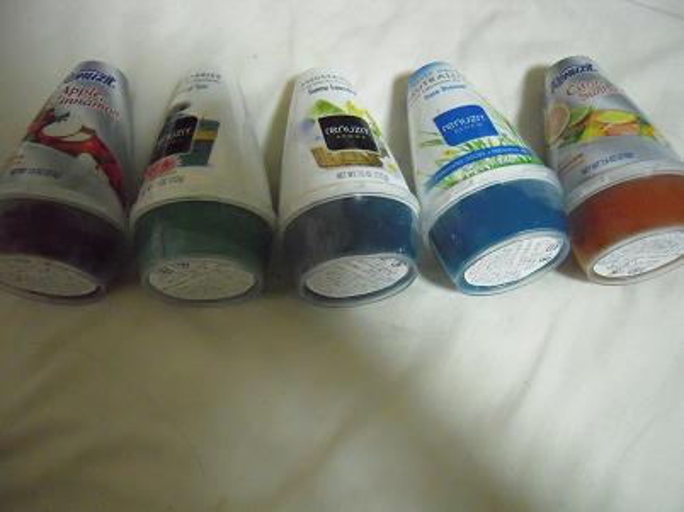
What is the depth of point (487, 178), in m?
0.28
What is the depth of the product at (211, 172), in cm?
31.2
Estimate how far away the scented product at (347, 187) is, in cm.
31.5
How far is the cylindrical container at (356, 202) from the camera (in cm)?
31.5
